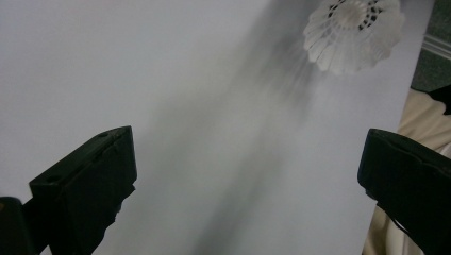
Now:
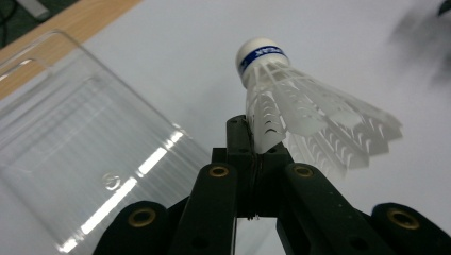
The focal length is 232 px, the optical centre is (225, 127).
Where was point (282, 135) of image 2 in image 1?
moved
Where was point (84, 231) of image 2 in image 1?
out of view
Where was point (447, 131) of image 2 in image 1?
[351, 105]
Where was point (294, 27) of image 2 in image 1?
[162, 9]
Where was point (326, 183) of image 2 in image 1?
on the gripper
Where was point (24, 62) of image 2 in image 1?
out of view
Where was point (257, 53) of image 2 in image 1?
moved
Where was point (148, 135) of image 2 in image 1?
out of view
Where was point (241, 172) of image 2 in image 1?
on the gripper
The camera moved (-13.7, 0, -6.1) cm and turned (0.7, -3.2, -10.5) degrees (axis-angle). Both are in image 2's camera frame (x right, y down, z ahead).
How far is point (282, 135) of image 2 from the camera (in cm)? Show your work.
Same point in image 1: it moved, so can't triangulate
Estimated depth ≈ 8.9 cm
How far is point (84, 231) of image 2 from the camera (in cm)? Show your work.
Same point in image 1: out of view, so can't triangulate
Estimated depth ≈ 23.1 cm
